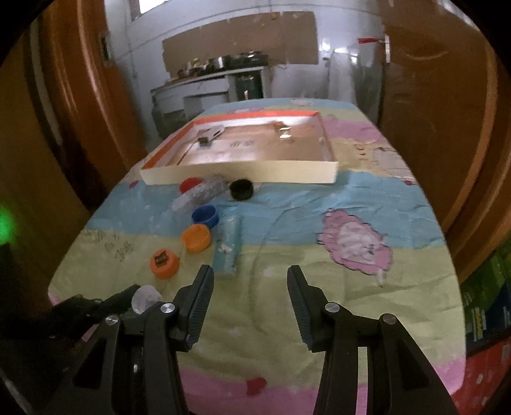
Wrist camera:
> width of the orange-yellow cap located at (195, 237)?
3.1 centimeters
